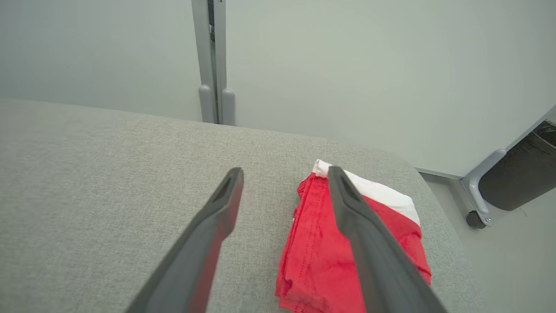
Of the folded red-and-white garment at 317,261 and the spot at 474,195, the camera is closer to the folded red-and-white garment at 317,261.
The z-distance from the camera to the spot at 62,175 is 24.2 centimetres.
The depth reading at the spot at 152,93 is 68.6 centimetres.
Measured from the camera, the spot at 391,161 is 38.7 centimetres away.
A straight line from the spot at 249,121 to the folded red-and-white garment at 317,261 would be 62.5 centimetres long.
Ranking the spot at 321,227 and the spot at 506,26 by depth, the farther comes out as the spot at 506,26.
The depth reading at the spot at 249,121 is 75.6 centimetres.
